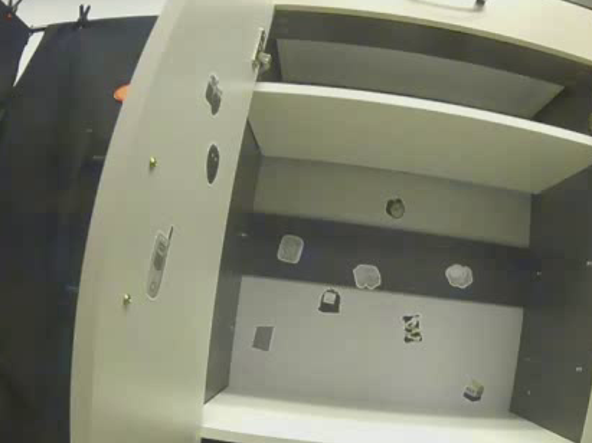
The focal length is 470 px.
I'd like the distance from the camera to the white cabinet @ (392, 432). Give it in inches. The white cabinet @ (392, 432) sits about 19.7 in away.
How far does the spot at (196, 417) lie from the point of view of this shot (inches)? Estimated at 16.5 in.
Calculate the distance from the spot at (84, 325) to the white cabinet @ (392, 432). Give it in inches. Straight line: 16.7 in.
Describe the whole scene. The view looks into an open, pale cabinet with dark side panels and a shelf across its upper part. Several small, flat-looking cutouts or stickers with pale outlines are scattered over the back panel and the pale panel on the left. Beyond the left edge, the background is mostly dark.
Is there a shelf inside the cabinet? Yes, there is.
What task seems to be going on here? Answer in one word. Unclear
